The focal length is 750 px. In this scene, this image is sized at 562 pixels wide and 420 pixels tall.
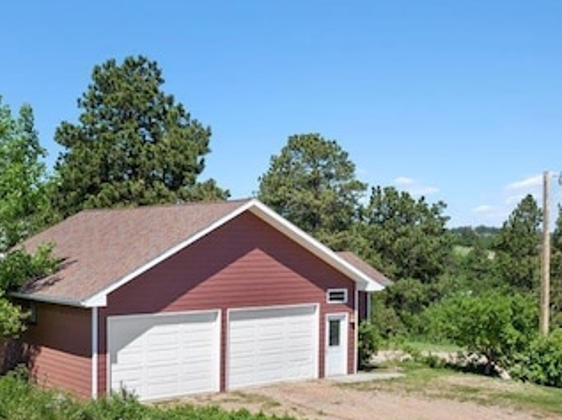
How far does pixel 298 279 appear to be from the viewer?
756 inches

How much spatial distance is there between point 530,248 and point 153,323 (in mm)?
26104

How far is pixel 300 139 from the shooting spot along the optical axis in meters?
39.4

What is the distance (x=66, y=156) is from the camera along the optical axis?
3187 centimetres

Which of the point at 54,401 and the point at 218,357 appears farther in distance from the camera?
the point at 218,357

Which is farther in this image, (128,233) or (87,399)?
(128,233)

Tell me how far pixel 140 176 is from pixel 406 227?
12.8 metres

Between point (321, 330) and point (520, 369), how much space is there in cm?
567

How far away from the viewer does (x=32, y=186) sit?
17.5m

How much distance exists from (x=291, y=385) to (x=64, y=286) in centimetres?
611

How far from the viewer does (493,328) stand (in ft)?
68.6

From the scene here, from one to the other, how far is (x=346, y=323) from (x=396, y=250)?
52.1 ft

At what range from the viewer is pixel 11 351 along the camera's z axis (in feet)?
59.5

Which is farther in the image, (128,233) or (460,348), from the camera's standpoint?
(460,348)

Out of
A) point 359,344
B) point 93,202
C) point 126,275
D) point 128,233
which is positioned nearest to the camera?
point 126,275

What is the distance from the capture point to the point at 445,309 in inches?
862

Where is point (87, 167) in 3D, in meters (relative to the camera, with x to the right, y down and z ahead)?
(-8.08, -1.76, 30.97)

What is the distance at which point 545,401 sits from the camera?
17.2 m

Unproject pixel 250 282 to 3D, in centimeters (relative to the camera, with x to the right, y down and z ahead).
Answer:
(-75, 179, 1819)

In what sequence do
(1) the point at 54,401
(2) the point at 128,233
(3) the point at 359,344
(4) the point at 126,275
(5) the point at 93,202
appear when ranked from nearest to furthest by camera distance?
(1) the point at 54,401 → (4) the point at 126,275 → (2) the point at 128,233 → (3) the point at 359,344 → (5) the point at 93,202

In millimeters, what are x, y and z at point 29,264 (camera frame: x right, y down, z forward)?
(-5931, 1285, 17134)

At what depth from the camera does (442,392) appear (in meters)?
17.8

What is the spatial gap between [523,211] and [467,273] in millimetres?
13789
